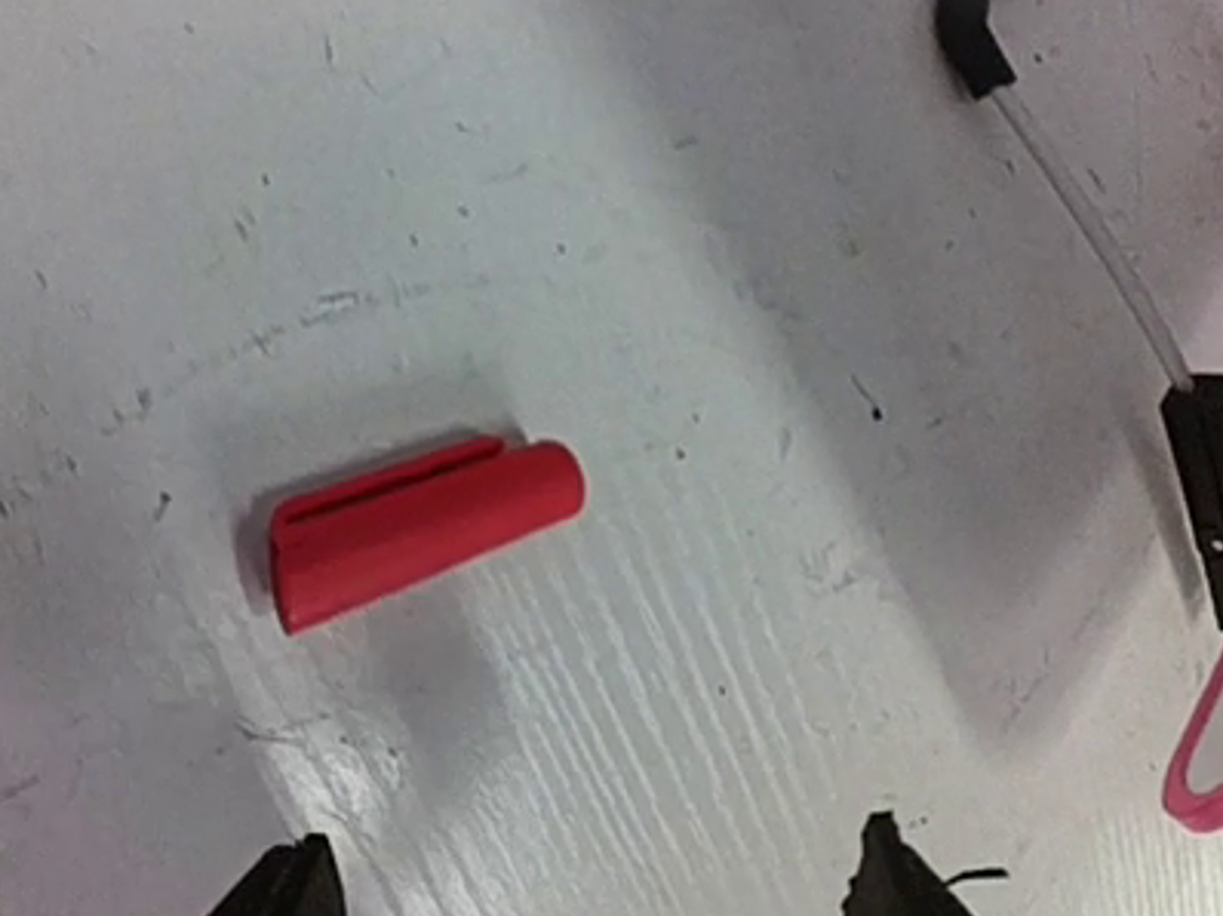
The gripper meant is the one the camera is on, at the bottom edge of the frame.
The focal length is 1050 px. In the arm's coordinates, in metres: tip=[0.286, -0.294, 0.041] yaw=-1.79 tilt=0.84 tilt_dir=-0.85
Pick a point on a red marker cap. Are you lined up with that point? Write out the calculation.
Red marker cap: at (364, 539)
Spot straight below the gripper: (434, 809)
Gap right in the image ~ -0.012 m
Gap up in the image ~ 0.035 m
Image right, in the arm's axes = (cos(yaw), sin(yaw)) = (cos(-1.79), sin(-1.79)) = (-0.217, -0.976)
Image up, in the arm's axes = (-sin(yaw), cos(yaw)) = (0.976, -0.217)
Move = gap right * image right + gap up * image up = -0.012 * (-0.217, -0.976) + 0.035 * (0.976, -0.217) = (0.037, 0.004) m
New position = tip + move = (0.286, -0.294) + (0.037, 0.004) = (0.323, -0.290) m
Distance to move = sqrt(0.037**2 + 0.004**2) = 0.037 m
Lined up (within 0.02 m)? 0.037 >= 0.02, so no
